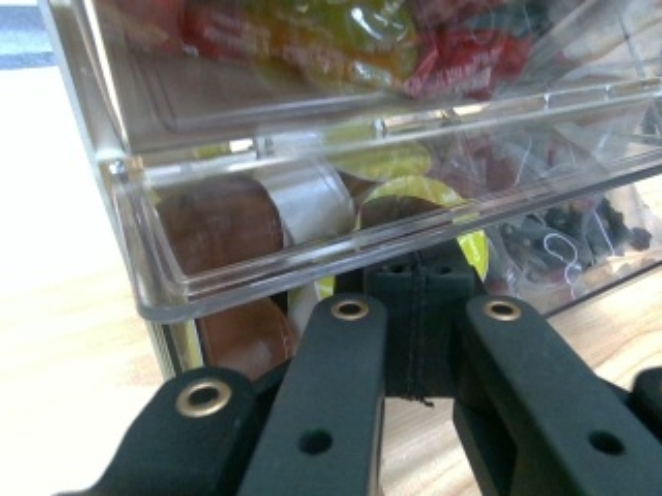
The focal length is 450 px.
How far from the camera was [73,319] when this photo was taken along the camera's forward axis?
232mm

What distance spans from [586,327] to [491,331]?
242mm

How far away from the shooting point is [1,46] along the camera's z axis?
4.493 ft

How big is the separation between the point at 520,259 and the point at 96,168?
0.591 ft

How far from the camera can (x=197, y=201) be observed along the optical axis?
0.162 m

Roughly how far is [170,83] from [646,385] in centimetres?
13.7

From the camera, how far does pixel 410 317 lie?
0.088m

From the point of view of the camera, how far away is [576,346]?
0.259 meters

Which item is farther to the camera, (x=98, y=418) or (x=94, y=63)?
(x=98, y=418)

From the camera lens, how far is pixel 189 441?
5.5 centimetres

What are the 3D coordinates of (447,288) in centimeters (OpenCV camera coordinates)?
(2.3, 0.8, 8.6)

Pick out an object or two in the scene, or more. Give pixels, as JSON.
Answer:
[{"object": "raised clear lid", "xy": [346, 249]}]

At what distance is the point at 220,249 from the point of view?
164mm

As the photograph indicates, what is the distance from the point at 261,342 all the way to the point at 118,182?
2.52 inches

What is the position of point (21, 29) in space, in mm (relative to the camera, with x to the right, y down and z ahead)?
(-925, -657, 1429)

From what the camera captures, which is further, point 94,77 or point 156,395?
point 94,77

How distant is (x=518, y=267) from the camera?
0.211m
